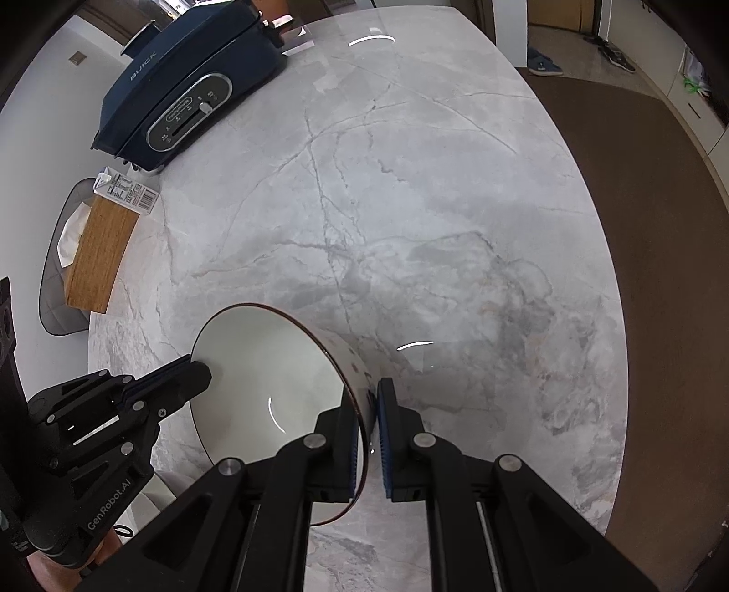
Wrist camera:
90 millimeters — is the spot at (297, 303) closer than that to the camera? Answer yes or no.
No.
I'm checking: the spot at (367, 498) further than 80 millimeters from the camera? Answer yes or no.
Yes.
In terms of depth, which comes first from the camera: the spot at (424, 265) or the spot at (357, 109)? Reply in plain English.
In the depth comparison of the spot at (424, 265) and the spot at (357, 109), the closer one is the spot at (424, 265).
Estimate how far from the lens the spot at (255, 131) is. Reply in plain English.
In camera coordinates, the spot at (255, 131) has a depth of 257 millimeters.
